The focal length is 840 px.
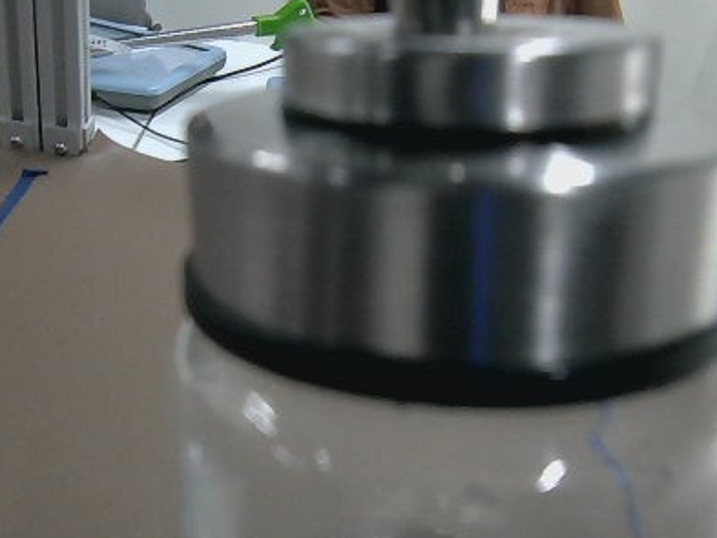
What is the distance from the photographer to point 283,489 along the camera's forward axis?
0.317 meters

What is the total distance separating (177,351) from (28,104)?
271 millimetres

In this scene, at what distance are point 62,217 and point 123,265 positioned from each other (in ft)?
0.236

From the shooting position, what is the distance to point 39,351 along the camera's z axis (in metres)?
0.447

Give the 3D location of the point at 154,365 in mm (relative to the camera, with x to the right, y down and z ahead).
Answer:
(-110, 52, 451)

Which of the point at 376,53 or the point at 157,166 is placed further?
the point at 157,166

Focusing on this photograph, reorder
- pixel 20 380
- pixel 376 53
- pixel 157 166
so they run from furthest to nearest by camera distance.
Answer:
pixel 157 166, pixel 20 380, pixel 376 53

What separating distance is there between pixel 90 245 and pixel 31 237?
3.7 centimetres

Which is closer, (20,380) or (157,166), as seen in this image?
(20,380)

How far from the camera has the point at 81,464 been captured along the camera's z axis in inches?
15.01

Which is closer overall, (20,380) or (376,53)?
(376,53)

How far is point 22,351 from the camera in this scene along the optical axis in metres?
0.445

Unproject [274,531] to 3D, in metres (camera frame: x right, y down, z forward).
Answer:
(-0.031, 0.097, 0.307)

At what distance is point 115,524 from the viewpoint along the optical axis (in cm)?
35.4

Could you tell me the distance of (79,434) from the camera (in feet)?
1.304

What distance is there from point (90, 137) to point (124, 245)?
0.443 feet

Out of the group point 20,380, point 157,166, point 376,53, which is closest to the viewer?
point 376,53

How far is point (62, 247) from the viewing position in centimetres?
54.0

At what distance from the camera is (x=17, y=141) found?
0.630 m

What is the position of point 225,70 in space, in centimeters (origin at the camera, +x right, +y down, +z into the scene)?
(-17.7, -26.4, 114.2)

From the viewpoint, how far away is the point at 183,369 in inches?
16.10

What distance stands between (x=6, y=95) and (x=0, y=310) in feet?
0.693

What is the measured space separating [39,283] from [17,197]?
11.0 centimetres
